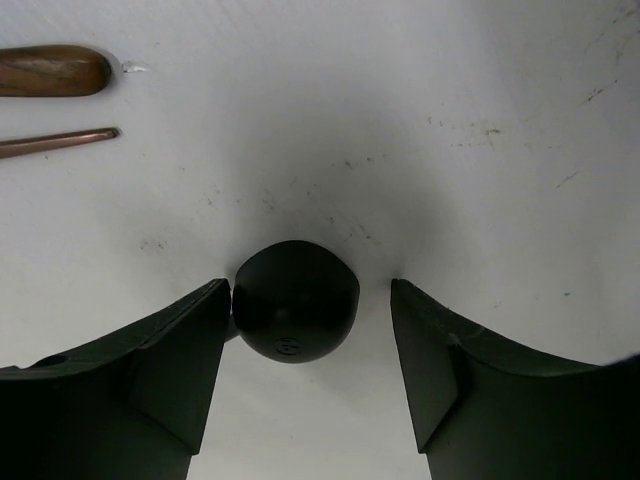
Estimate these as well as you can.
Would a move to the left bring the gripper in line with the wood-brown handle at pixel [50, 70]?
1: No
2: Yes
2
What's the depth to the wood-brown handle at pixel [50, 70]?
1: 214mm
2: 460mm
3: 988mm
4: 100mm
4
